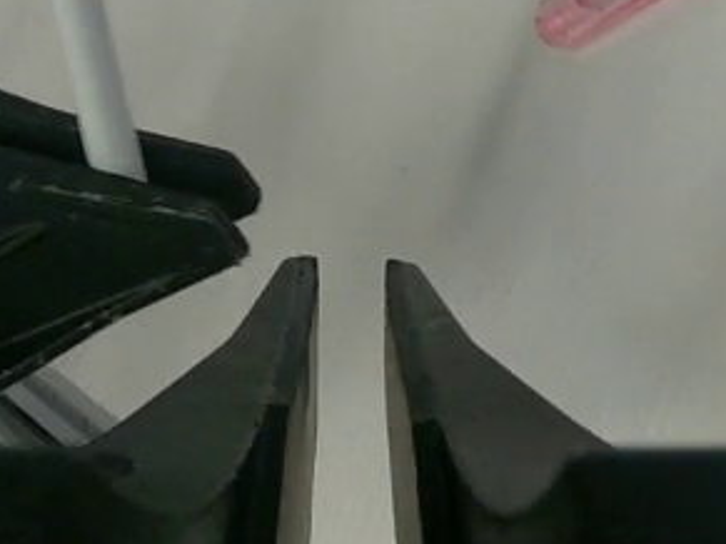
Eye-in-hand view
the spot at pixel <417, 38> range from camera (centimetres): 37.4
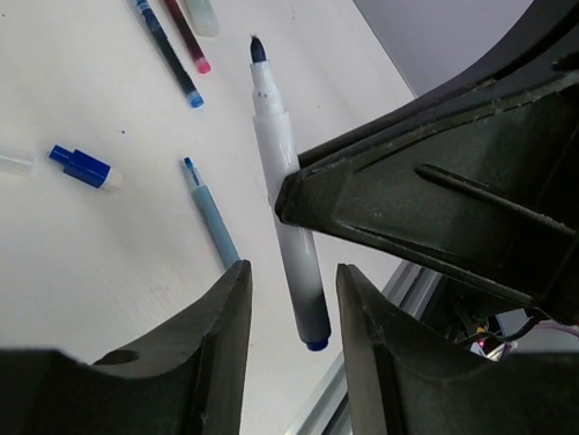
the spot at pixel <258, 12> range from camera (centimetres): 47.6
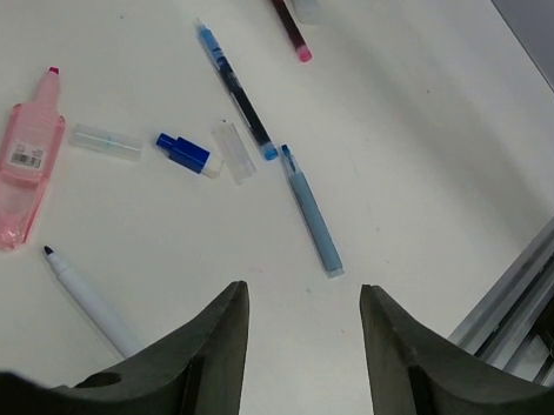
the spot at pixel <253, 252> range from camera (centimetres): 30.5
